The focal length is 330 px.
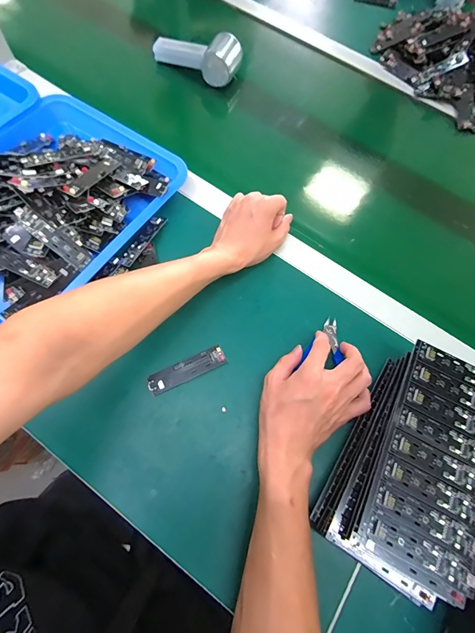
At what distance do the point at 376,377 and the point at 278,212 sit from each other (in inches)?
9.56

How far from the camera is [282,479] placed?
0.983ft

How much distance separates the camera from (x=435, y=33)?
2.000 ft

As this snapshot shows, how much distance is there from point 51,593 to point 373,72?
97.9 centimetres

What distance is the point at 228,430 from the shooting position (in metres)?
0.359

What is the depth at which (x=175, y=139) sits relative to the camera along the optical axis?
1258 mm

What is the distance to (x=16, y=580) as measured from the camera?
274mm

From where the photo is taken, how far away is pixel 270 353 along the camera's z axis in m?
0.394

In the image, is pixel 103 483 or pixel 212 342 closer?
pixel 103 483

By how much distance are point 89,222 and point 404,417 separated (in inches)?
16.50

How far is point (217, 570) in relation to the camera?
30.3cm

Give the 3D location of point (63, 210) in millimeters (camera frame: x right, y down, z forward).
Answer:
(-217, -132, 404)

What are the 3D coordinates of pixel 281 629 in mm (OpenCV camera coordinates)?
(34, 242, 252)

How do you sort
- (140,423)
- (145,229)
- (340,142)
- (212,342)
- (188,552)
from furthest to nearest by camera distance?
(340,142), (145,229), (212,342), (140,423), (188,552)

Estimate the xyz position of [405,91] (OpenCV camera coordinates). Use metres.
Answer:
(0.321, -0.431, 0.621)

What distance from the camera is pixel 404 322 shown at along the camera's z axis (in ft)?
1.351

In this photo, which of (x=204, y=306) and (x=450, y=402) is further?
(x=204, y=306)

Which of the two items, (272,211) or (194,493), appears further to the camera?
(272,211)

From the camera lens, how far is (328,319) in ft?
1.355

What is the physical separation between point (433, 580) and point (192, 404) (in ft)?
0.865

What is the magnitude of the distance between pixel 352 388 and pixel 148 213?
1.062 feet

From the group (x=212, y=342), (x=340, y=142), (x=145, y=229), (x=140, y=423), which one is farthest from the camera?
(x=340, y=142)

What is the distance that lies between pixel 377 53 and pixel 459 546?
80.1cm
